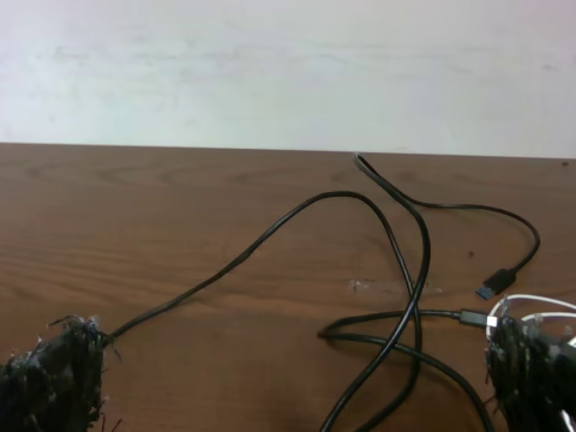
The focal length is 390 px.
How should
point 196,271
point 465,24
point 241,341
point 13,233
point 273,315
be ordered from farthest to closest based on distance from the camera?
point 465,24 → point 13,233 → point 196,271 → point 273,315 → point 241,341

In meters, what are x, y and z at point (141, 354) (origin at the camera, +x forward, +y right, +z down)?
(0.290, -0.110, 0.104)

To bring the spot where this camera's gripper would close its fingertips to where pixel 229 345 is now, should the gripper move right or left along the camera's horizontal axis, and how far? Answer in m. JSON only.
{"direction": "left", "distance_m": 0.044}

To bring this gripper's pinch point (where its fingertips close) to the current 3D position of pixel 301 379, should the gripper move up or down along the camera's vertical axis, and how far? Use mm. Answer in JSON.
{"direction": "down", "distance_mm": 80}

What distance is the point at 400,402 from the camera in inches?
10.04

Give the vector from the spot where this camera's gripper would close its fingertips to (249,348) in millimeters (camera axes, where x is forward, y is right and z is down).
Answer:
(200, -29, 66)

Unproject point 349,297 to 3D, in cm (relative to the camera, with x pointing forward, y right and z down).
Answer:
(34.0, 5.4, 7.1)

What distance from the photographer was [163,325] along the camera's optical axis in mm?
314

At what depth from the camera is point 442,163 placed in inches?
22.40

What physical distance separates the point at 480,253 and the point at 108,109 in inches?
22.24

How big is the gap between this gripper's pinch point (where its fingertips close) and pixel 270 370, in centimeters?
19.8

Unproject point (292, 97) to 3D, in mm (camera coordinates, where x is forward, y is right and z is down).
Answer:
(574, 6, -175)

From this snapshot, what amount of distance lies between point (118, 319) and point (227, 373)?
10.9 centimetres

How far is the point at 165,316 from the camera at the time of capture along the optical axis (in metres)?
0.323

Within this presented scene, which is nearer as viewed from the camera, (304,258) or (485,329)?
(485,329)

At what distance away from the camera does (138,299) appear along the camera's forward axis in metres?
0.339

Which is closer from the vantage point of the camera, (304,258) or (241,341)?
(241,341)

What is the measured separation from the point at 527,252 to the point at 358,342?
0.713 ft

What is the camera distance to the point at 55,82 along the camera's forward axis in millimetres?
597

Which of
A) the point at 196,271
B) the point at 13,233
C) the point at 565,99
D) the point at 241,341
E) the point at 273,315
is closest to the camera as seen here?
the point at 241,341

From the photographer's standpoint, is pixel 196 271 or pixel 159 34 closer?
pixel 196 271

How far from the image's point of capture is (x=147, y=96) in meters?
0.595

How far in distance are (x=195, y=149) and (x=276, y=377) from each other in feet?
1.434

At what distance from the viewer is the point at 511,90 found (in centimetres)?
53.9

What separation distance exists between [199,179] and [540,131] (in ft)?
1.627

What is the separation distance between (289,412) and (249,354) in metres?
0.055

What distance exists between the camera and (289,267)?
376mm
